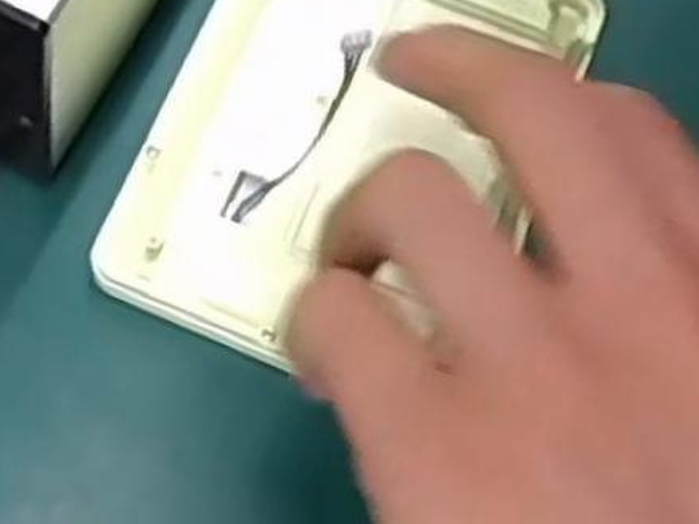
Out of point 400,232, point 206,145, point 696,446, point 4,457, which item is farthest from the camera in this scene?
point 206,145

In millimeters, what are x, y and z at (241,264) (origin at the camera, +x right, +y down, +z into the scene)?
(-27, 1, 316)

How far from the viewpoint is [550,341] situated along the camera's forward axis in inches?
8.35

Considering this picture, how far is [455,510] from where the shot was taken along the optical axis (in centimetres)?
20.2

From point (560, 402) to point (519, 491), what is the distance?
0.052ft

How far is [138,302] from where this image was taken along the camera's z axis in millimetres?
315

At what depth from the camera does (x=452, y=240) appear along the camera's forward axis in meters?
0.228

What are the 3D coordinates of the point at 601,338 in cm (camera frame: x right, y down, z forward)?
(3.9, 1.2, 21.3)

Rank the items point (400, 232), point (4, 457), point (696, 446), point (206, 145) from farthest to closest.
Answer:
1. point (206, 145)
2. point (4, 457)
3. point (400, 232)
4. point (696, 446)

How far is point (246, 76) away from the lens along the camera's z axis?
33.5 centimetres

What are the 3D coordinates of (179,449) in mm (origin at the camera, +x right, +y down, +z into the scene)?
(-41, 46, 304)

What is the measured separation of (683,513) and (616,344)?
0.028 metres

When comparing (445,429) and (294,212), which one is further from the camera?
(294,212)

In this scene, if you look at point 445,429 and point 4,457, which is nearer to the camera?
point 445,429

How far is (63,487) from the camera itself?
29.6 cm

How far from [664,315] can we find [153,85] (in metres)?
0.170

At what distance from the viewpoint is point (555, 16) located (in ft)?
1.169

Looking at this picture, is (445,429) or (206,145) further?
(206,145)

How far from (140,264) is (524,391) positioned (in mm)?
132

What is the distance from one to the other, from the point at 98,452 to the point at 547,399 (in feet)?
0.439

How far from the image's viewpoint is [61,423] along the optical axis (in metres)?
0.303

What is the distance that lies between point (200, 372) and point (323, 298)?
9.4 cm

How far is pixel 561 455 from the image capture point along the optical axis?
0.665ft
